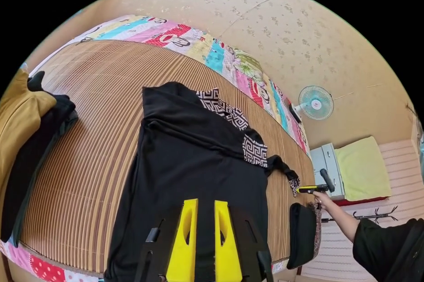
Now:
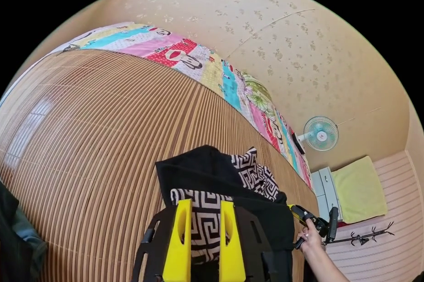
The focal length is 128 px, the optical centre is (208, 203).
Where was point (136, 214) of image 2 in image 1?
[128, 107]
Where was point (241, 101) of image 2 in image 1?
[224, 68]
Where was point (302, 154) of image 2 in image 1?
[299, 122]
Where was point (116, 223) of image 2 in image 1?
[117, 110]
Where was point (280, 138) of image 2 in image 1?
[267, 99]
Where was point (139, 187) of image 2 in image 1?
[132, 98]
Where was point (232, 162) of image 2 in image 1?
[197, 94]
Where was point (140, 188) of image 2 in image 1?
[133, 98]
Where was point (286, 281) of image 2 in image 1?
[258, 202]
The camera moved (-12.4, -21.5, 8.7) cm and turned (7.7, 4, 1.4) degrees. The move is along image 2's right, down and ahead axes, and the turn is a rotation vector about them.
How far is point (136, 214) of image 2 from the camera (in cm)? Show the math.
Match in image 1: (128, 107)
Lens distortion: too large to triangulate
Depth by eye ≈ 15.4 cm
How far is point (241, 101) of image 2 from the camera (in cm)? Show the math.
Match in image 1: (224, 68)
Lens distortion: too large to triangulate
Depth by eye ≈ 51.0 cm
